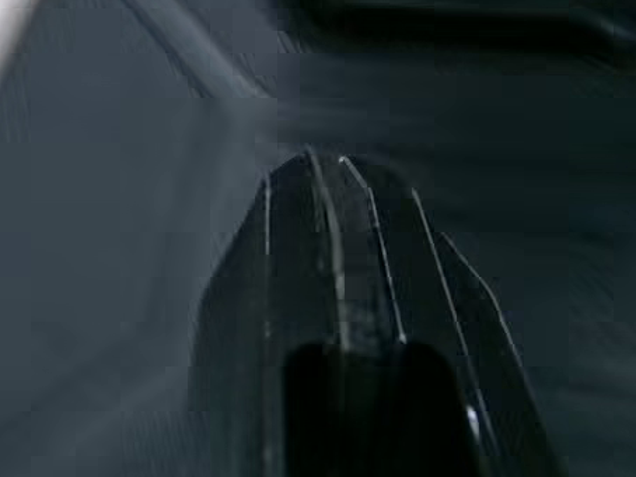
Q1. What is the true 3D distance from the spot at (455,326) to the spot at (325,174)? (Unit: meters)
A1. Approx. 0.026 meters.

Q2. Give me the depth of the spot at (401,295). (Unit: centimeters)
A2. Approx. 6.3 centimeters.

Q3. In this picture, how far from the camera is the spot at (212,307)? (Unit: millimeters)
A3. Approx. 66 millimeters.

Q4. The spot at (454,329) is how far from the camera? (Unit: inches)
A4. Approx. 2.4 inches.

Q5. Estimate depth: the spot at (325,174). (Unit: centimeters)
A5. Approx. 7.4 centimeters.

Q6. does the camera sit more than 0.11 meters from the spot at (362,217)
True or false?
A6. False.

